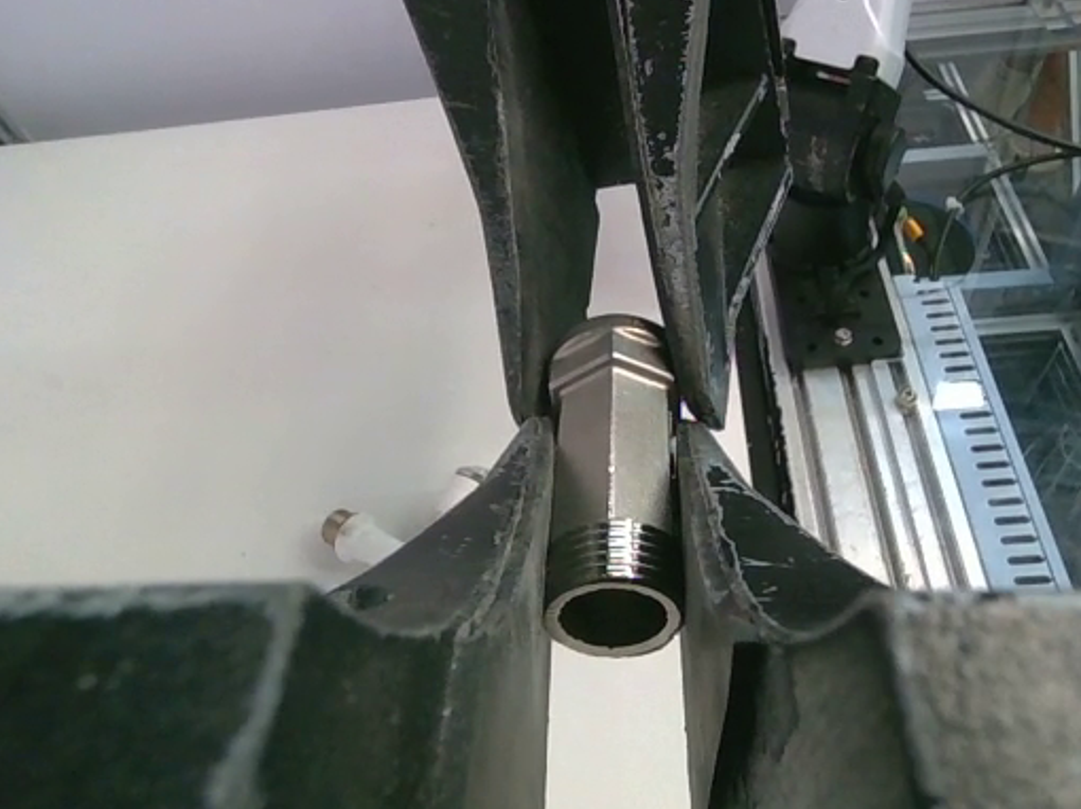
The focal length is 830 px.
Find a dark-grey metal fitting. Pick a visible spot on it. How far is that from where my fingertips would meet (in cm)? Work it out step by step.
Where the fingertips would meet: pixel (617, 443), depth ≈ 14.9 cm
Dark-grey metal fitting: pixel (615, 566), depth ≈ 11.0 cm
Forward = object depth − fingertip depth = 11.0 − 14.9 = -3.9 cm
Right of the fingertips ≈ 0.0 cm
Down from the fingertips ≈ 1.2 cm
Straight-line distance = √(forward² + right² + down²) = √((-3.9)² + 0.0² + 1.2²) = 4.1 cm
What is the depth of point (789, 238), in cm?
53.3
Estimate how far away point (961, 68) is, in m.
0.702
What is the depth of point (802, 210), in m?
0.511
